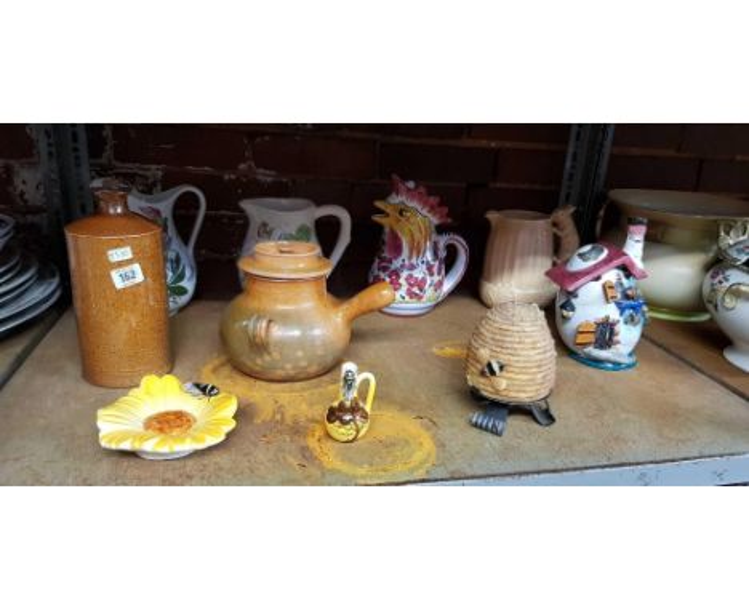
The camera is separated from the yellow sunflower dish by 38 inches.
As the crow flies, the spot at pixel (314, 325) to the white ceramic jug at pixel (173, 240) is 12 inches.
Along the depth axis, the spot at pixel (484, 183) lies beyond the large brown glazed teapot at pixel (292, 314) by 20 inches.
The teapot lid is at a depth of 41 inches.
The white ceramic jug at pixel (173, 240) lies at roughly 48 inches from the camera.
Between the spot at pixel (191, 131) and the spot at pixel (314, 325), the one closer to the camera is the spot at pixel (314, 325).
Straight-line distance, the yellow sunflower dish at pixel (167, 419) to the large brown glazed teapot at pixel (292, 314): 7 inches.
